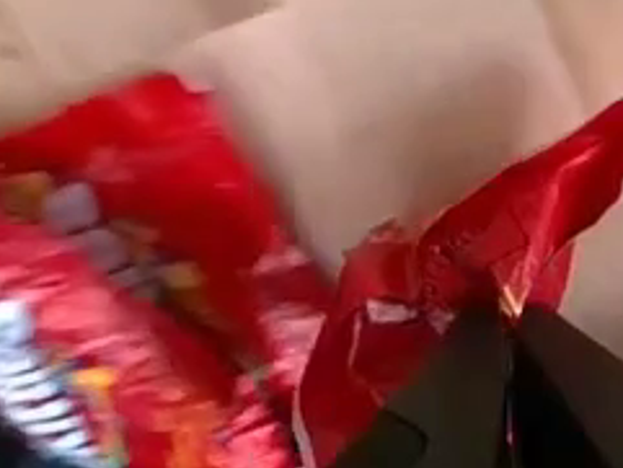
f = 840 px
1. In three-dimensional space, how far apart are the spot at (368, 133) and the spot at (177, 458)? Reply in plain English.
Around 3.1 inches.
2. Looking from the camera, how much further away is the spot at (89, 355) than the spot at (368, 133)? Reply in plain English.
It's 0.9 inches farther away.
3. I'm trying to figure out if the spot at (293, 223) or the spot at (549, 115) is closer to the camera. Which? Reply in plain English.
The spot at (549, 115) is the nearer one.
